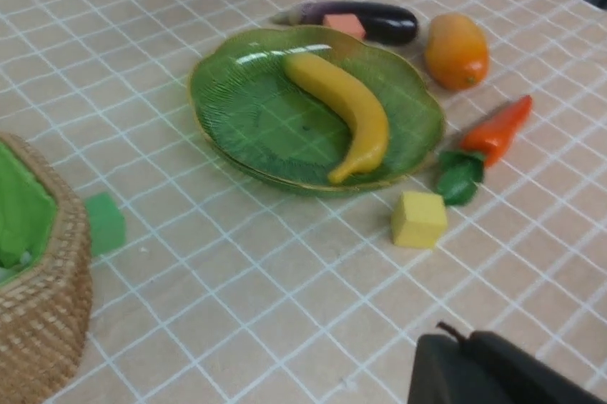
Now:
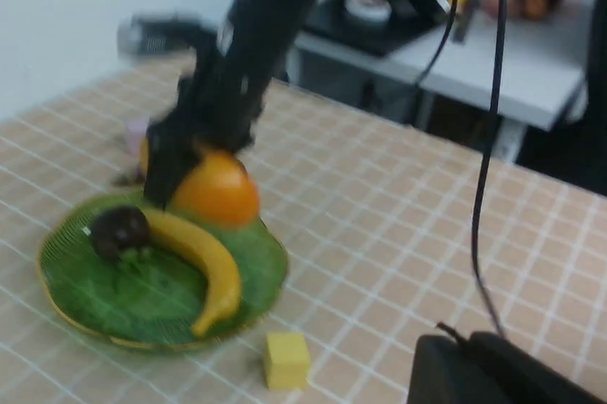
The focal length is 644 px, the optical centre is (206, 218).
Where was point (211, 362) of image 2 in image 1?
[342, 210]
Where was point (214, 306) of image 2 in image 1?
[356, 158]
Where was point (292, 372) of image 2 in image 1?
[426, 233]
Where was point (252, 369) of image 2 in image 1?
[380, 224]
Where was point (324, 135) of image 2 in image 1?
[508, 3]
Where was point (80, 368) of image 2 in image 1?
[213, 190]
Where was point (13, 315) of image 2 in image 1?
[156, 130]
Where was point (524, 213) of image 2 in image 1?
out of view
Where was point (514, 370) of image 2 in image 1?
on the gripper
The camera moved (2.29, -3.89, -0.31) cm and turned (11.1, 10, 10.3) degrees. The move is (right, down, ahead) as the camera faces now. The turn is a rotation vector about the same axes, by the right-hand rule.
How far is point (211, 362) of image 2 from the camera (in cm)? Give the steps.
In image 1: (342, 210)
Lens distortion: small
With the camera's turn undone = (342, 210) rotated by (-11.1, -10, -10.3) degrees = (237, 320)
Disparity in y = 320 - 362 = -42 px
Pixels from centre = 320 - 218 = 102 px
Depth = (focal length * move down - pixels from centre * move ahead) / disparity = (644 * (-3.89) - 102 * (-0.31)) / (-42) = (-2505.16 - (-31.62)) / (-42) = -2473.54 / (-42) = 58.9 cm
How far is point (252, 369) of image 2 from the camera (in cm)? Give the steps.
In image 1: (380, 224)
Lens distortion: small
With the camera's turn undone = (380, 224) rotated by (-11.1, -10, -10.3) degrees = (275, 327)
Disparity in y = 327 - 369 = -42 px
Pixels from centre = 327 - 218 = 109 px
Depth = (focal length * move down - pixels from centre * move ahead) / disparity = (644 * (-3.89) - 109 * (-0.31)) / (-42) = (-2505.16 - (-33.79)) / (-42) = -2471.37 / (-42) = 58.8 cm
